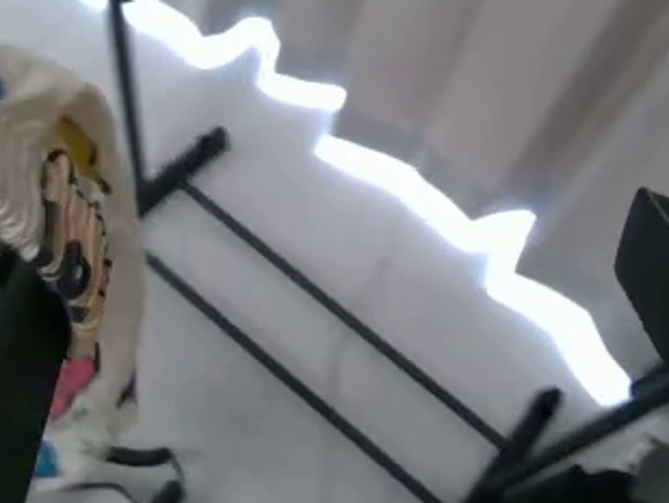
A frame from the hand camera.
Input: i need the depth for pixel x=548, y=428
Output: 1.120m
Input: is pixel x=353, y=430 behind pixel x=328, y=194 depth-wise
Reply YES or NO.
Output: NO
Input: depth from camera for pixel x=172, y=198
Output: 1.192m
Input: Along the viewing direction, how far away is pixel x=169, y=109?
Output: 1.254m
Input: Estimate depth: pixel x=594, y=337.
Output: 1.197m
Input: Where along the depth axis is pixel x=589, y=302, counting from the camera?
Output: 1.183m
